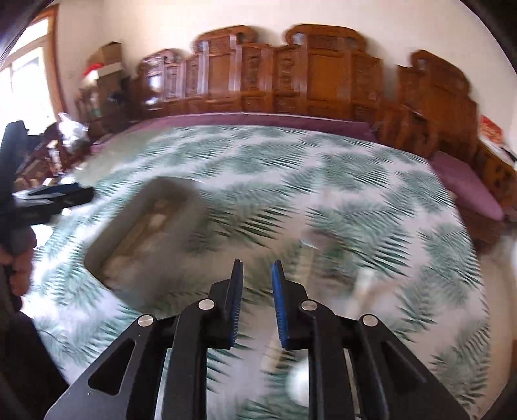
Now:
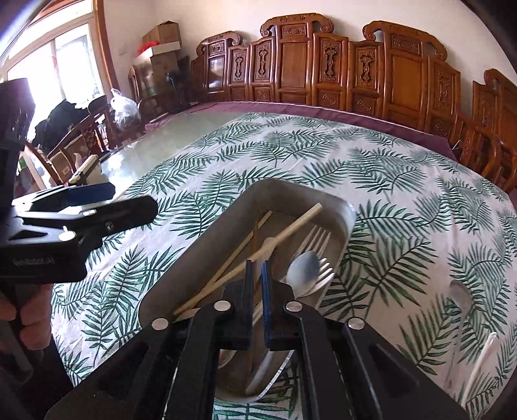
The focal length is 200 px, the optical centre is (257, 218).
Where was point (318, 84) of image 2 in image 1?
[244, 91]
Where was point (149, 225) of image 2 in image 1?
[93, 222]
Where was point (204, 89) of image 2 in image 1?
[143, 107]
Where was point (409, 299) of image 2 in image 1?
[258, 243]
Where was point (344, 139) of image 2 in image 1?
[239, 139]
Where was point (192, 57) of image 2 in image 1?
[133, 76]
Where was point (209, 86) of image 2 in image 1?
[148, 103]
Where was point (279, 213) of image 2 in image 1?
[169, 200]
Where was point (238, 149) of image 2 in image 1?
[156, 160]
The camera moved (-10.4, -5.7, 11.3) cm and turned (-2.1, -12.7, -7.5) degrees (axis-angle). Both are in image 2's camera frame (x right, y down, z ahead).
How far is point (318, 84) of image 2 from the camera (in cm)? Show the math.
In image 1: (244, 91)
Lens distortion: too large to triangulate
Depth by eye ≈ 96.0 cm
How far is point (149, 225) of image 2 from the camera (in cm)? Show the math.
In image 1: (93, 222)
Lens distortion: too large to triangulate
Depth by eye ≈ 28.1 cm
